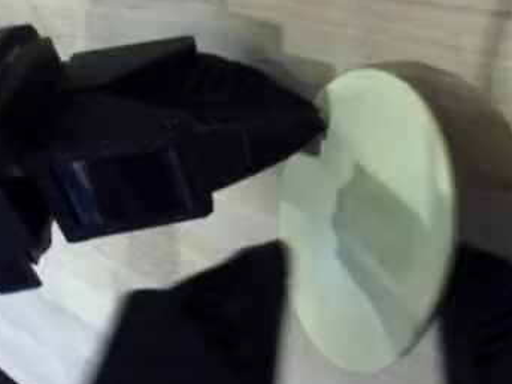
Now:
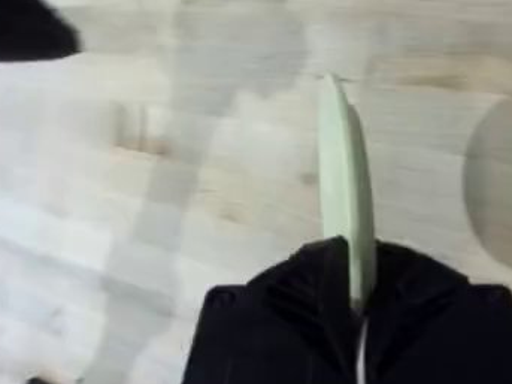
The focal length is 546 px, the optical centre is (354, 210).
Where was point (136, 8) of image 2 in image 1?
[39, 2]
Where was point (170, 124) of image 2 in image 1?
hidden
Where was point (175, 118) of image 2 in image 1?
hidden
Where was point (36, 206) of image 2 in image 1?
hidden
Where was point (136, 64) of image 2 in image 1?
hidden
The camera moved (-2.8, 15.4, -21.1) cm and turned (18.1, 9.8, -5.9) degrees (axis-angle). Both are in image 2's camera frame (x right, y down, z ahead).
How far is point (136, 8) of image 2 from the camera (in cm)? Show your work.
Match in image 1: (39, 2)
Lens distortion: small
Corrected for the turn = (39, 2) rotated by (-18.1, -9.8, 5.9) degrees = (-52, 135)
Disparity in x = -52 - 136 = -188 px
Pixels from centre = -52 - 354 = -406 px
Depth = (focal length * move right - pixels from centre * move ahead) / disparity = (546 * (-2.8) - (-406) * (-21.1)) / (-188) = (-1528.8 - 8566.6) / (-188) = -10095.4 / (-188) = 53.7 cm
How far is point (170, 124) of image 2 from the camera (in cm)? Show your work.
Match in image 1: hidden, so can't triangulate
Depth ≈ 52.8 cm
